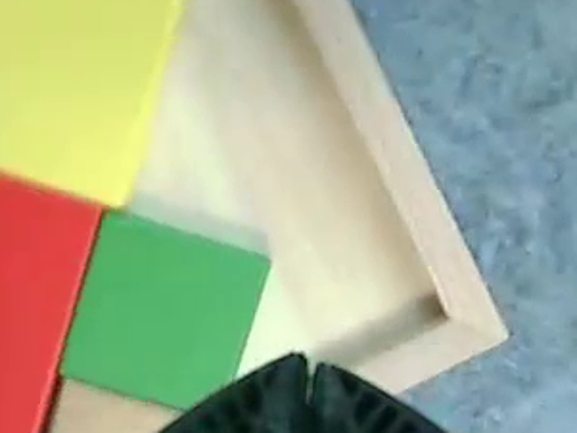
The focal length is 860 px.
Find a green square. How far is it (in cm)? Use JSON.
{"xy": [169, 296], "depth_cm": 17.9}
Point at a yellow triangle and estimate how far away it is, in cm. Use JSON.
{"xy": [29, 77], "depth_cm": 17.0}
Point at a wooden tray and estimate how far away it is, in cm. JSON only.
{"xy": [284, 138], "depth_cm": 18.2}
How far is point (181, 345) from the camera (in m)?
0.18
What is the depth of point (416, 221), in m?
0.18
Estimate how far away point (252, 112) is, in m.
0.18
